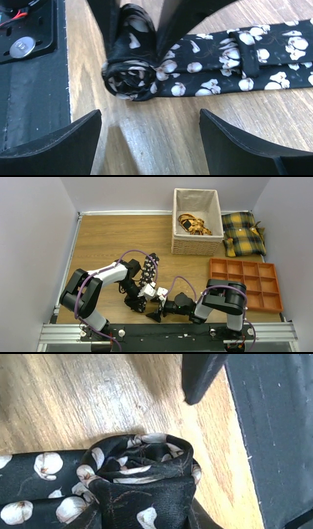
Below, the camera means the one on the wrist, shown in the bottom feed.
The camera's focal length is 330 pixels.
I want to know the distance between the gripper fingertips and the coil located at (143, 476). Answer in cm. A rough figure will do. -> 4
